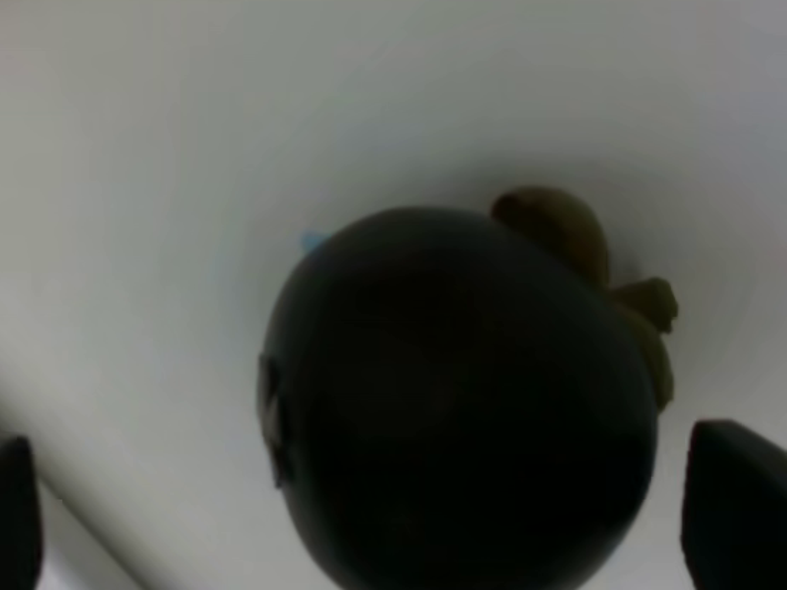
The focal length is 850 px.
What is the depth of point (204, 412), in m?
0.178
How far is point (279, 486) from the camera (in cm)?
12.8
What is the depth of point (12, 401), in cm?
18.4
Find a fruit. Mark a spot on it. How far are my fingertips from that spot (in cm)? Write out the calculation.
Where the fingertips would meet: pixel (366, 475), depth ≈ 12.0 cm
Fruit: pixel (462, 436), depth ≈ 11.1 cm
Ahead = object depth − fingertip depth = 11.1 − 12.0 = -0.9 cm
Right of the fingertips ≈ 1.2 cm
Down from the fingertips ≈ -0.7 cm
Distance = √(ahead² + right² + down²) = √((-0.9)² + 1.2² + (-0.7)²) = 1.7 cm
